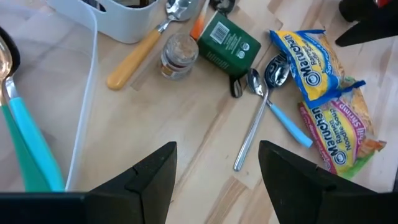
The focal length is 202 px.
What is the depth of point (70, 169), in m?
0.196
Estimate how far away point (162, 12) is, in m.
0.286
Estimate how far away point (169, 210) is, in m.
0.241
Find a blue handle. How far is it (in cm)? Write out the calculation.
Position in the image: (289, 122)
Edges: (266, 103), (310, 146)
Size in the image = √((310 - 266)² + (146 - 103)²) = 62 px
Physical size ≈ 9.6 cm
Depth = focal length · physical size / size in the image = 202 · 9.6 / 62 = 31.3 cm
